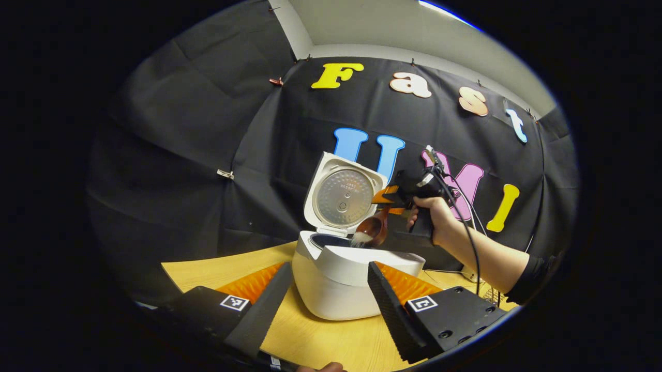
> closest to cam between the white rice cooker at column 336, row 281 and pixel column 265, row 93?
Looks like the white rice cooker at column 336, row 281.
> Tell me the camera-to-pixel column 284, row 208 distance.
Looks like 842 mm.
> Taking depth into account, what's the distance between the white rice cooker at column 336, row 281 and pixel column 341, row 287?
Close to 13 mm.
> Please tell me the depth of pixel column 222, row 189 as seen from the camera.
Around 667 mm.
